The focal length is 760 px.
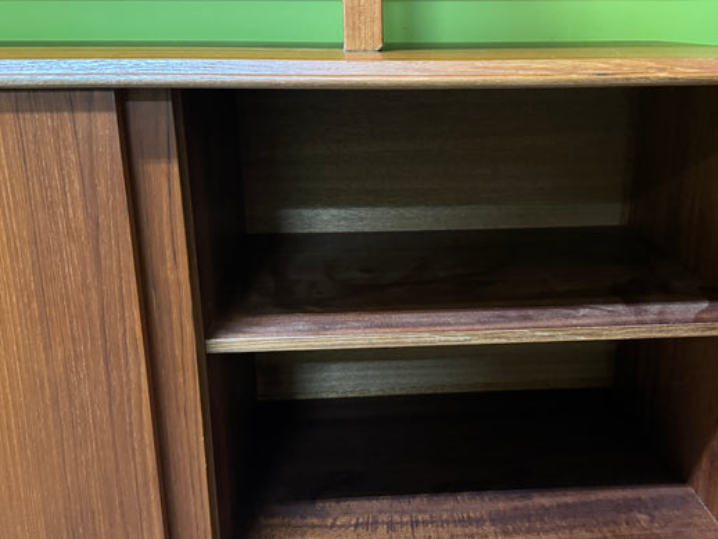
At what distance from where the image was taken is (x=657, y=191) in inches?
35.7

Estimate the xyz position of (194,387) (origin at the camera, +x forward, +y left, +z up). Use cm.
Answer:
(64, 13, -10)

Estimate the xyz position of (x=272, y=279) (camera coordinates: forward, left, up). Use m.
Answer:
(0.80, 0.09, -0.01)

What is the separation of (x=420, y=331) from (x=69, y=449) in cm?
31

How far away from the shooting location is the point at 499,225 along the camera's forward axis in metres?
1.00

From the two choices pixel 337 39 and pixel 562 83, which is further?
pixel 337 39

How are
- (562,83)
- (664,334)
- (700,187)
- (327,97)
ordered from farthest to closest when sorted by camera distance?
(327,97) > (700,187) > (664,334) > (562,83)

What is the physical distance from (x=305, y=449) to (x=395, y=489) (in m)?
0.14

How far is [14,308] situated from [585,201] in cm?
70

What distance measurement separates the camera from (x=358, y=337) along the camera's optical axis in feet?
2.13

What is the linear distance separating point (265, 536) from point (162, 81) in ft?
1.55

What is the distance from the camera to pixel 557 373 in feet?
3.54

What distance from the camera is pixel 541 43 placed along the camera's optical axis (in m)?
0.94

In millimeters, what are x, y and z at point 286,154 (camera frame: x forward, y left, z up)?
(967, 89, 143)

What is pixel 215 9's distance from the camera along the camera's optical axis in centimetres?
95

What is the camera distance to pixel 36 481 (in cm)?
65

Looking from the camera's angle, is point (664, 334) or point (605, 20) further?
point (605, 20)

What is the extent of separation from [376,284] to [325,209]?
23 cm

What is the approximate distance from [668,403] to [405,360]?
35 cm

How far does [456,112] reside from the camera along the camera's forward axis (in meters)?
0.96

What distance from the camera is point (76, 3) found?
0.95m

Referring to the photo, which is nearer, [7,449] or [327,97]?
[7,449]

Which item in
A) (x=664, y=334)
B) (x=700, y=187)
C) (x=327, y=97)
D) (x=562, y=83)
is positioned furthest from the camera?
(x=327, y=97)
